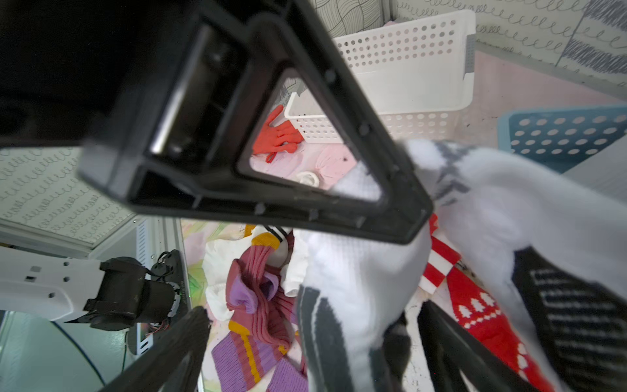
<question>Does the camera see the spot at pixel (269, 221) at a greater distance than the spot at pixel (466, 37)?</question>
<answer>No</answer>
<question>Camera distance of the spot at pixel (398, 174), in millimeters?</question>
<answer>62</answer>
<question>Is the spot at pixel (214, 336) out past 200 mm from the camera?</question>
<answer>Yes</answer>
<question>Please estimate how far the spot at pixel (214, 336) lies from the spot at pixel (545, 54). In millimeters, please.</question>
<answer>703</answer>
